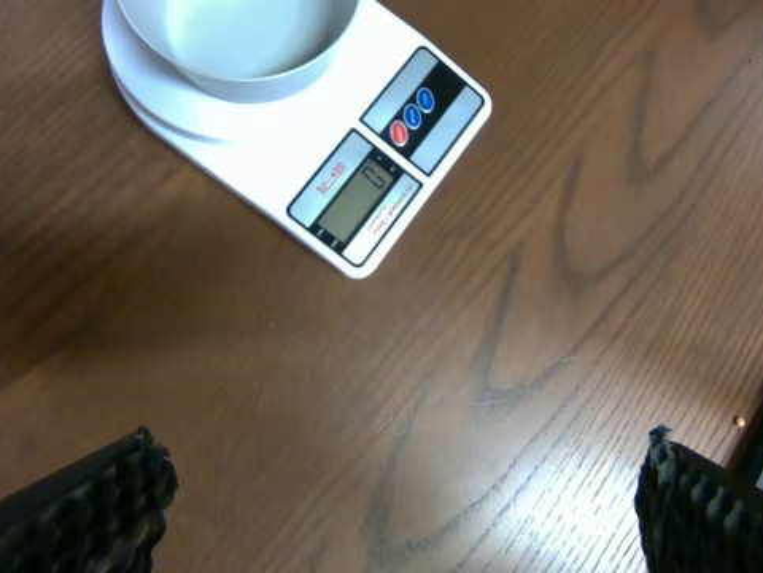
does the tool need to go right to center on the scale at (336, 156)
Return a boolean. False
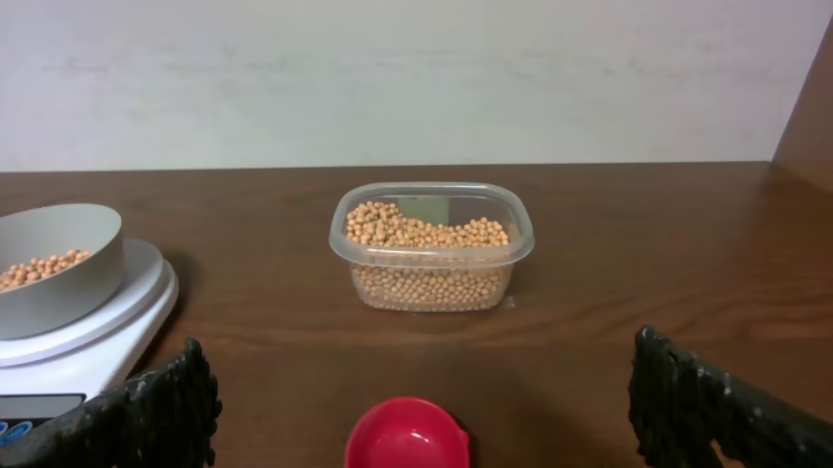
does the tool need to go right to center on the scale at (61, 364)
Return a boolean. False
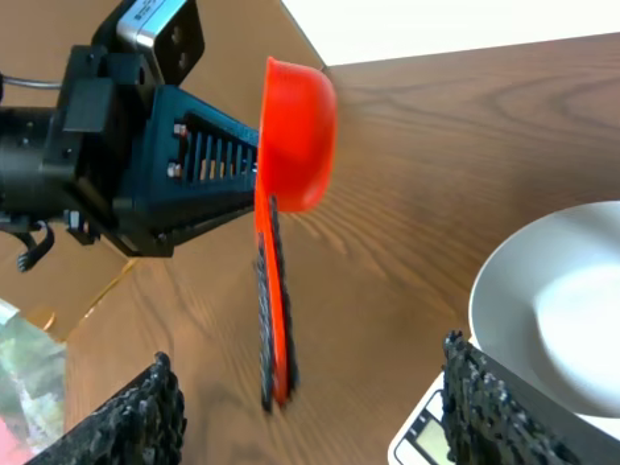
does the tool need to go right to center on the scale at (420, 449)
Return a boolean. True
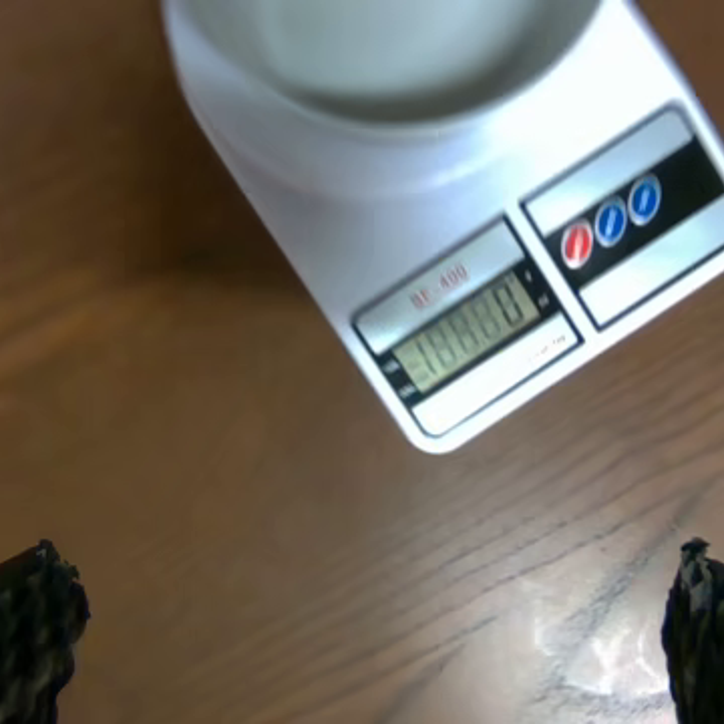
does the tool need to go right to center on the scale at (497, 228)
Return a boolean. True
